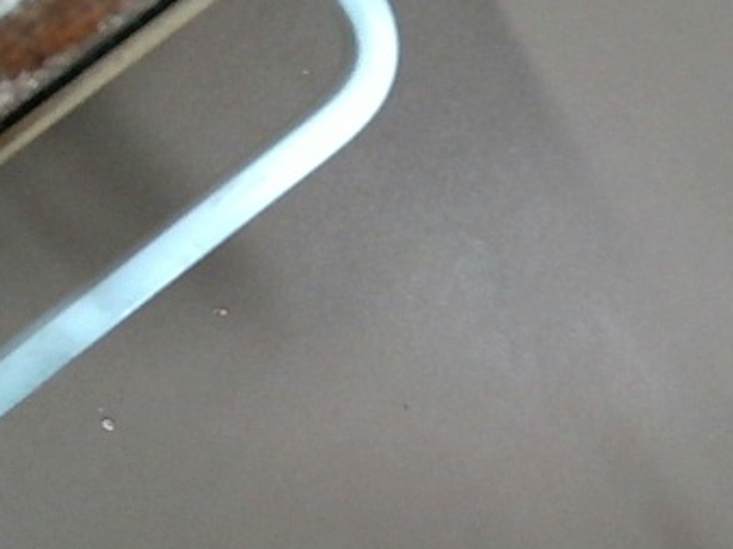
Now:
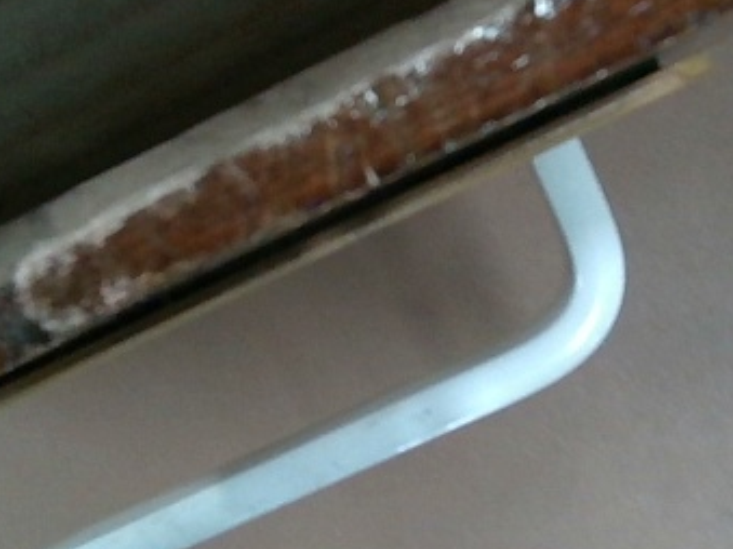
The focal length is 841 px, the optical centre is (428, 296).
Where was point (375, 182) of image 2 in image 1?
moved
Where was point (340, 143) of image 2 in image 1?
moved
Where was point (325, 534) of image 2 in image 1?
out of view
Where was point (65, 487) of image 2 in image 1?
out of view
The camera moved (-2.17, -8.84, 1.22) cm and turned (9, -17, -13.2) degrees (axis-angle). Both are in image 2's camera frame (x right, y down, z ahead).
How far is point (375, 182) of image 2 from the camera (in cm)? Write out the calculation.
Same point in image 1: it moved, so can't triangulate
Estimated depth: about 11.5 cm
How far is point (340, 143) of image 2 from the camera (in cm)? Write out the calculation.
Same point in image 1: it moved, so can't triangulate
Estimated depth: about 11.3 cm
